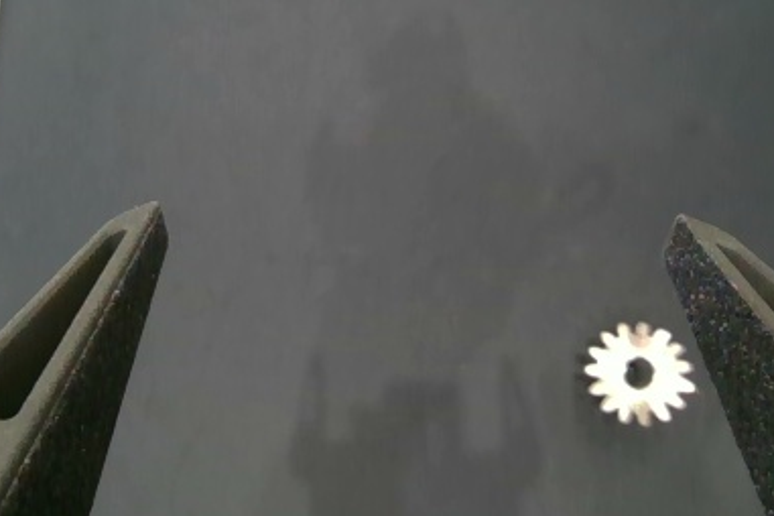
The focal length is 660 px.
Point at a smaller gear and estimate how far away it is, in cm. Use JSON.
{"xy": [638, 366], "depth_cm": 36.2}
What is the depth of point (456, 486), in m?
0.36
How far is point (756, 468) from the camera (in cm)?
9.6
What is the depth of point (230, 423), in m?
0.38
